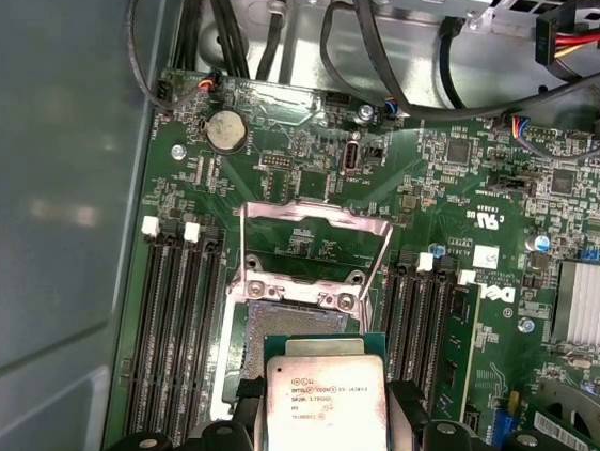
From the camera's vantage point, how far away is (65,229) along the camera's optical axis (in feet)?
0.519

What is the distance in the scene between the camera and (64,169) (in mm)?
151

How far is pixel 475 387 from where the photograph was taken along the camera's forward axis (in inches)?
8.66

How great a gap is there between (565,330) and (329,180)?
142 millimetres

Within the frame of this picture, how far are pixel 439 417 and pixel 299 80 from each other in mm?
192

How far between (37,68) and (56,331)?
0.318ft

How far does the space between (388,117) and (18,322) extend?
0.179m

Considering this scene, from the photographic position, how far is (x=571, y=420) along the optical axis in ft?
0.566

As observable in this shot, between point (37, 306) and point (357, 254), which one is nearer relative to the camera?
point (37, 306)

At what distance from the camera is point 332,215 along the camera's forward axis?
8.68 inches

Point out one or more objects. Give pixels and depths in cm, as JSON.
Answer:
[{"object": "cpu", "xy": [327, 413], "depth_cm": 14.6}]

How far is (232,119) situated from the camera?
218 mm

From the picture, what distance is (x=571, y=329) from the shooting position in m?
0.210

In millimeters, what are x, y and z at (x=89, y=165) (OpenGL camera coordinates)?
(-85, 24, -169)

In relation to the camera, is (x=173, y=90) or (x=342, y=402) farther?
(x=173, y=90)

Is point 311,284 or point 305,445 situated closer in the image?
point 305,445

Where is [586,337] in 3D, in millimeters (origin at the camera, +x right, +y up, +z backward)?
(145, -56, -211)

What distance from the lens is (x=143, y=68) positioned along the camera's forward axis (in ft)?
0.676
